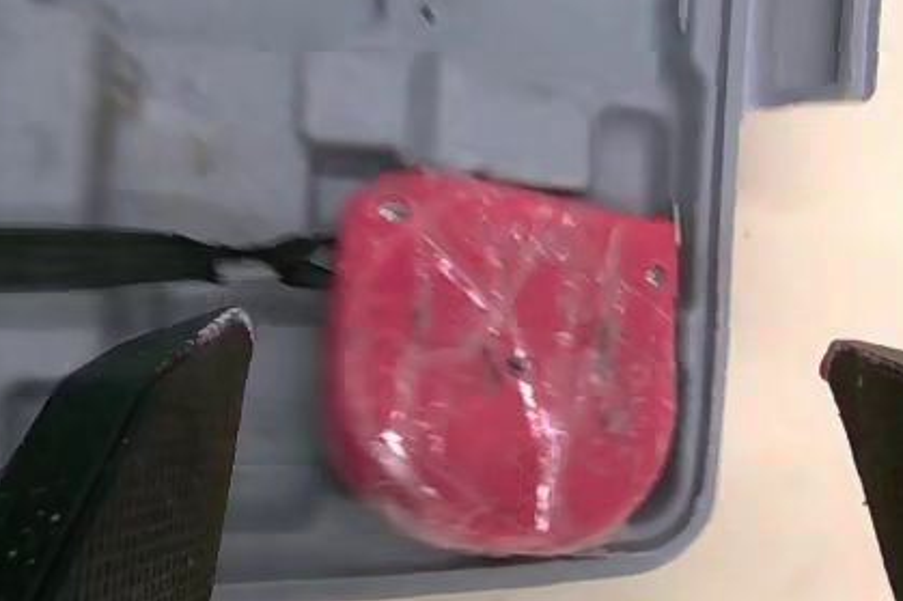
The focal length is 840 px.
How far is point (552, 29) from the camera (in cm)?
14.5
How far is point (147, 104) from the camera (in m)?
0.125
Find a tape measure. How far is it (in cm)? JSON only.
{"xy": [505, 390], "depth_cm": 12.9}
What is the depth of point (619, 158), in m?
0.150
